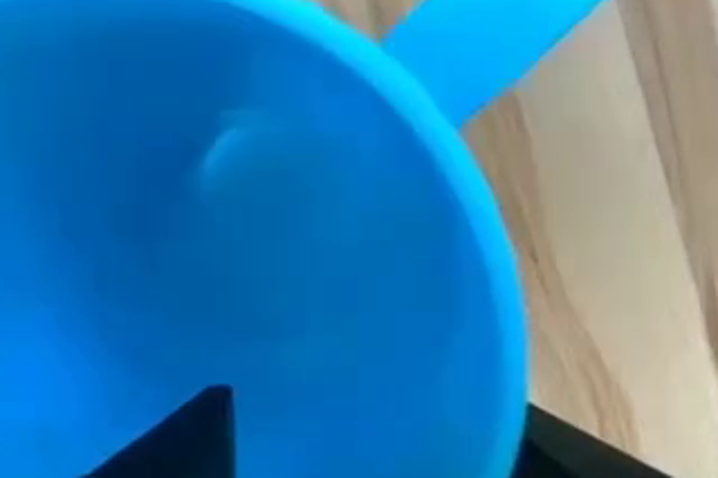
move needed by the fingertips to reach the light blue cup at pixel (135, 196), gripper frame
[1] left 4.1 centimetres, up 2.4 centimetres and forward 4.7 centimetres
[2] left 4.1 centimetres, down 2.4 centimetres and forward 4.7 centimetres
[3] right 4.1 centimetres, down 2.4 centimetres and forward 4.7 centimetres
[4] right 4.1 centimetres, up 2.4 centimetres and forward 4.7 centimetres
[1] left 4.1 centimetres, up 2.4 centimetres and forward 4.7 centimetres
